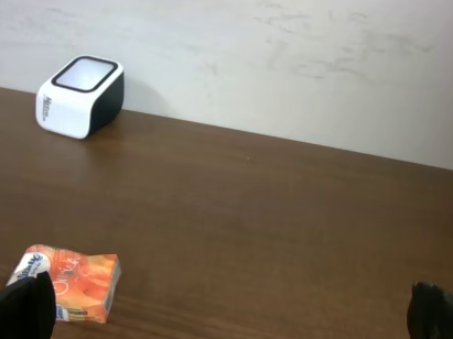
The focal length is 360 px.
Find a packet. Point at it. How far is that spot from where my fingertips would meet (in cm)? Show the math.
Where the fingertips would meet: at (222, 300), depth ≈ 9.5 cm
Packet: at (85, 274), depth ≈ 27.5 cm
Forward = object depth − fingertip depth = 27.5 − 9.5 = 18.0 cm
Right of the fingertips ≈ -10.6 cm
Down from the fingertips ≈ 4.7 cm
Straight-line distance = √(forward² + right² + down²) = √(18.0² + (-10.6)² + 4.7²) = 21.4 cm
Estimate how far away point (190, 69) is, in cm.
59.4
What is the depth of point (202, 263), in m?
0.34
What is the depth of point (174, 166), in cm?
48.9
